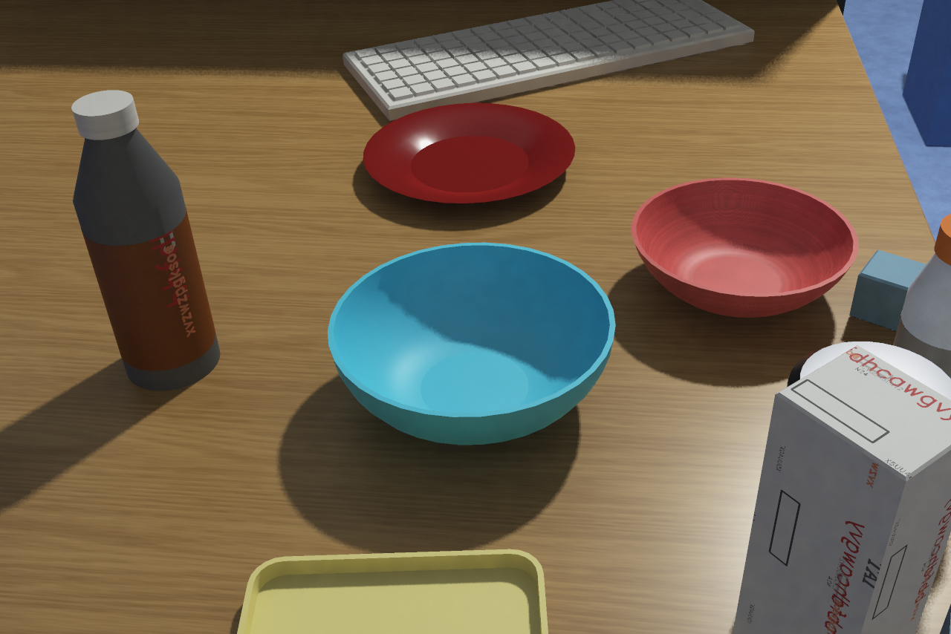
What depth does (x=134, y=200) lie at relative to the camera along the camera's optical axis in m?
0.530

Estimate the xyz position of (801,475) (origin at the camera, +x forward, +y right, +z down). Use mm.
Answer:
(302, 95, 46)

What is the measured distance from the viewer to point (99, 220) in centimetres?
53.1

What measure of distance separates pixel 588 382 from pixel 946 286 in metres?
0.171

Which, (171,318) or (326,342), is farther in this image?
(326,342)

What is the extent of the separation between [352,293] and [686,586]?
0.791 feet

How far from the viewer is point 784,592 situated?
1.083 feet

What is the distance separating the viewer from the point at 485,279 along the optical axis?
0.624 metres

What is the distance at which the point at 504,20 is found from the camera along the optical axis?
3.405ft

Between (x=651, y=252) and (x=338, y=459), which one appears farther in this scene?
(x=651, y=252)

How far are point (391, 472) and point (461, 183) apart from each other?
0.294 m

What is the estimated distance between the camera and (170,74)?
962 mm

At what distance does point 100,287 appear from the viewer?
0.569 meters

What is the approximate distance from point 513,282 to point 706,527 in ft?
0.632

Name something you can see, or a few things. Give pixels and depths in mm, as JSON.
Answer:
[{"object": "bowl", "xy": [472, 341], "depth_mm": 617}, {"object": "plate", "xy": [469, 153], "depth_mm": 808}]

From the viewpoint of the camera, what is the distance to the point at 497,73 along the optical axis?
895 millimetres

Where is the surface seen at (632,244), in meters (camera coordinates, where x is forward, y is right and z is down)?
(0.703, 0.106, -0.049)

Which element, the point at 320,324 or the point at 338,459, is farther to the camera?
the point at 320,324
